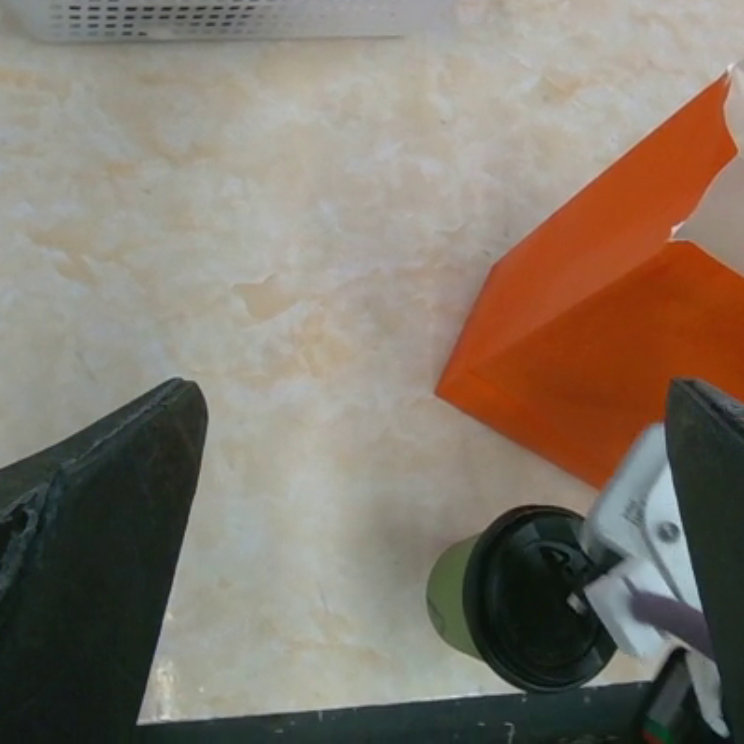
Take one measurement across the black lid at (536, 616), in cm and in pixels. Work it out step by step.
Real size ≈ 8.5 cm
Edges: (509, 514), (556, 691)
Size in the image = √((556 - 509)² + (691 - 514)²) = 183 px
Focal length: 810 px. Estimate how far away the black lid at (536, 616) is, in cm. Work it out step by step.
Distance = focal length · real size / size in the image = 810 · 8.5 / 183 = 37.6 cm
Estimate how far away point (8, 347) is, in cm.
45.6
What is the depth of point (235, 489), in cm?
47.5
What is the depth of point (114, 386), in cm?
47.0
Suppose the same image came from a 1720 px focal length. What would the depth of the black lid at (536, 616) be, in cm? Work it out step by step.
Distance = focal length · real size / size in the image = 1720 · 8.5 / 183 = 79.9 cm
